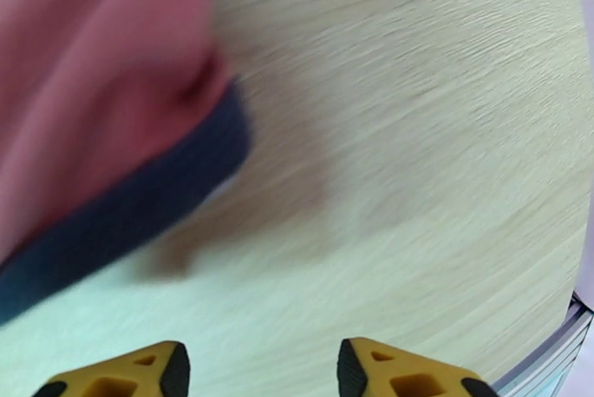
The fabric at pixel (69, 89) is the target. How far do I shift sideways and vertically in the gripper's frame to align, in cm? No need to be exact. 5 centimetres left / 7 centimetres up
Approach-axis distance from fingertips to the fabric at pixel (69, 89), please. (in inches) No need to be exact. 1 inch
